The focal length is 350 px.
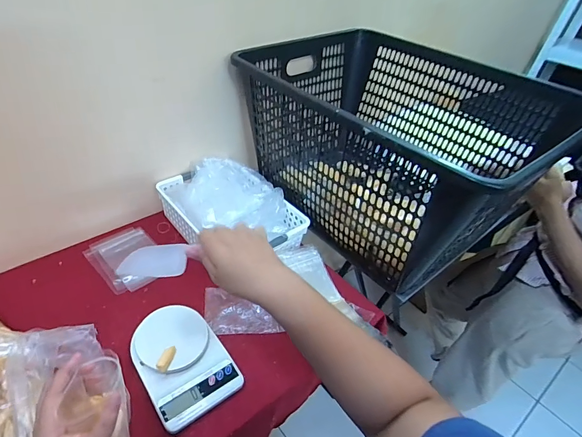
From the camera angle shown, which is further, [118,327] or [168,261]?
[118,327]

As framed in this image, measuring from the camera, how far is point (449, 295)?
50.32 inches

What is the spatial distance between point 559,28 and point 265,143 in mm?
2265

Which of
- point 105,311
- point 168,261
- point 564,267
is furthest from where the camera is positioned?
point 564,267

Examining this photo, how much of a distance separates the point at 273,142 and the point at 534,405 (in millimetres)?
1620

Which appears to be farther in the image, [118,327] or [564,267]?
[564,267]

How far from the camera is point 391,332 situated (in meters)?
1.74

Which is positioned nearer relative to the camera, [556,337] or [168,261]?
[168,261]

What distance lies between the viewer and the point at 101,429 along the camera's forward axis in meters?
0.30

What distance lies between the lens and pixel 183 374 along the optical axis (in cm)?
51.3

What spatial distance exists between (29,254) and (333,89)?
2.733ft

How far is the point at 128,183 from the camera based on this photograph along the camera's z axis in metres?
0.84

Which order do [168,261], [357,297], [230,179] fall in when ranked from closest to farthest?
[168,261], [357,297], [230,179]

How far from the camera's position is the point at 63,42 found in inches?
28.95

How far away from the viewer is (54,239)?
72.6cm

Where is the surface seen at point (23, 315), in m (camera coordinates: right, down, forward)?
(-0.469, 0.171, 0.561)

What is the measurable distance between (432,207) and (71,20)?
2.691 feet

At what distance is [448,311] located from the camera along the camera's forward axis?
131.2 cm

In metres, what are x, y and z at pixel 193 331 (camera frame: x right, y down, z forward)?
(-0.161, 0.187, 0.559)

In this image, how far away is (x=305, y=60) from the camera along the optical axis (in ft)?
2.99

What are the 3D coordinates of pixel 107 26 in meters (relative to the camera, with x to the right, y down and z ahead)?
(-0.417, -0.431, 0.766)

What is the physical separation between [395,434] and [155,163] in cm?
75.8

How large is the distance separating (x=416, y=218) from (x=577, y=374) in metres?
1.74
